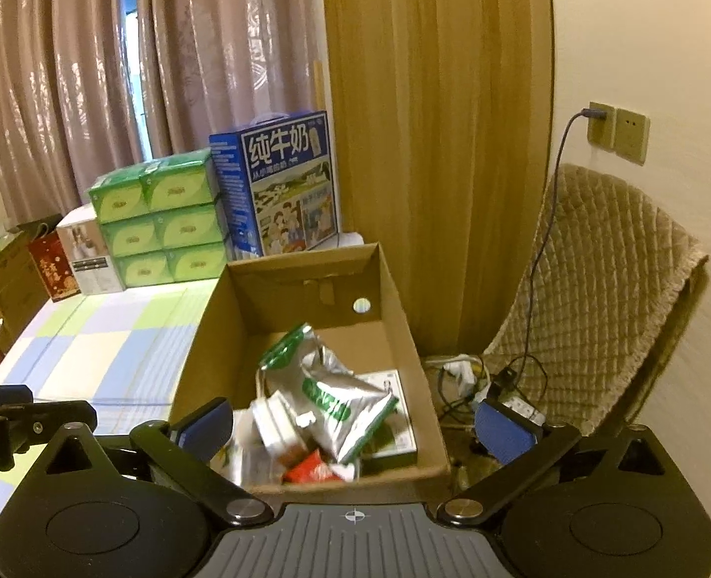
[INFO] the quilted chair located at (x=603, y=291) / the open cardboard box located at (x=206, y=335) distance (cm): 62.1
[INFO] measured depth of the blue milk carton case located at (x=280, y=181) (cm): 64.3
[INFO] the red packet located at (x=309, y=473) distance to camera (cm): 29.0
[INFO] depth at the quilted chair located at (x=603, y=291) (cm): 54.6
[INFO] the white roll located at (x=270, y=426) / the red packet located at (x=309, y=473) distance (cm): 5.3
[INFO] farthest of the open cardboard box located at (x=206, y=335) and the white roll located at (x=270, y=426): open cardboard box
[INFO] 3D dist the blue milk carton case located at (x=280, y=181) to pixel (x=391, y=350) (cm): 36.7
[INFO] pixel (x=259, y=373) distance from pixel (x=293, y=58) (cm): 136.8
